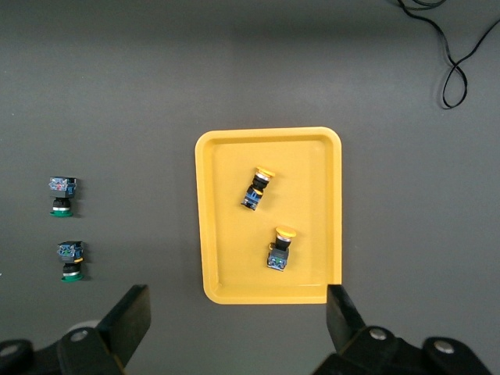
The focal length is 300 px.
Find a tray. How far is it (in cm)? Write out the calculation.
Location: (301, 199)
Edge pixels: (268, 129), (268, 303)
Size in the image = 303 - 129 = 174 px
Physical size ≈ 33.1 cm
Depth = focal length * physical size / size in the image = 300 * 33.1 / 174 = 57.1 cm
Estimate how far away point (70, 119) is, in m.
0.597
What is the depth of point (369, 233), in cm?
58.3
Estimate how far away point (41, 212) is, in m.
0.627
